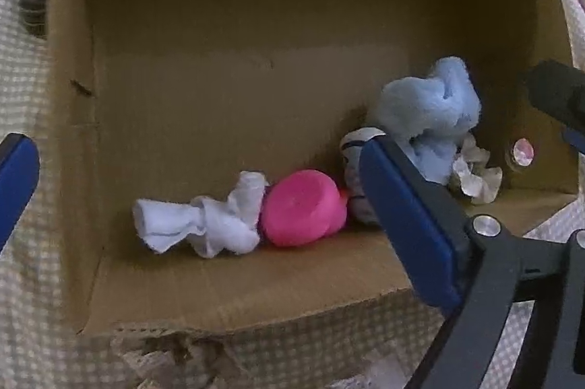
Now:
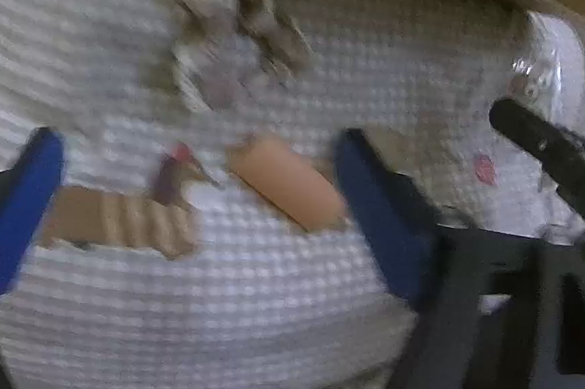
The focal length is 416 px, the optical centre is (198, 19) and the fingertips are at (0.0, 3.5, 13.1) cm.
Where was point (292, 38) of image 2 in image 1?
[228, 362]
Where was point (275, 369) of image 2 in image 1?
out of view
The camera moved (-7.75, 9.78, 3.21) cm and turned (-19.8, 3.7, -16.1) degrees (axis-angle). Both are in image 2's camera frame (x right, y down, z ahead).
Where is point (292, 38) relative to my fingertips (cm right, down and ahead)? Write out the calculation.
Same point in image 1: (228, 362)
Lens distortion: too large to triangulate
Depth by eye ≈ 17.5 cm
Right of the camera = (x − centre x) × depth / focal length = (292 − 198) × 17.5 / 416 = 4.0 cm
Down from the camera = (y − centre y) × depth / focal length = (38 − 19) × 17.5 / 416 = 0.8 cm
From the fingertips = (right, down, depth) − fingertips = (4.0, 0.8, 17.5) − (0.0, 3.5, 13.1) = (4.0, -2.7, 4.4) cm
Would closing now pinch that exact spot? no
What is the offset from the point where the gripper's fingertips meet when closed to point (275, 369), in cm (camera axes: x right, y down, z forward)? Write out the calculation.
Same point in image 1: out of view, so can't triangulate
Depth by eye ≈ 14.1 cm
Right of the camera ≈ 3.6 cm
Down from the camera ≈ 16.5 cm
From the fingertips = (right, down, depth) − fingertips = (3.6, 16.5, 14.1) − (0.0, 3.5, 13.1) = (3.6, 13.0, 1.0) cm
Would closing now pinch that exact spot? no
